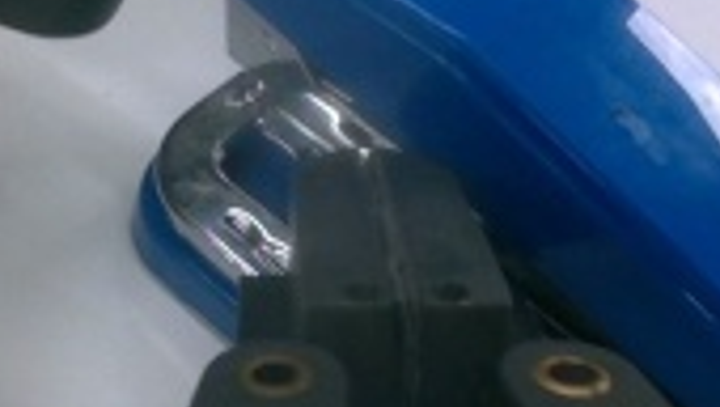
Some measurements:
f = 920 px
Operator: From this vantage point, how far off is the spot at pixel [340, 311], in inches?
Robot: Roughly 2.8 in.
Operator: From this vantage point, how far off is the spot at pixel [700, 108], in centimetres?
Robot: Roughly 9.8 cm.
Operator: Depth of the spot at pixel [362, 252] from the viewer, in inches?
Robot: Roughly 3.1 in.
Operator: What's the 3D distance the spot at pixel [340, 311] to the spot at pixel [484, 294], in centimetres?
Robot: Roughly 1.1 cm.
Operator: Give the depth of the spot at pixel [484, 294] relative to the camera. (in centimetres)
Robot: Roughly 7.2 cm.
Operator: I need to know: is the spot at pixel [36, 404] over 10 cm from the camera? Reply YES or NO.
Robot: YES.
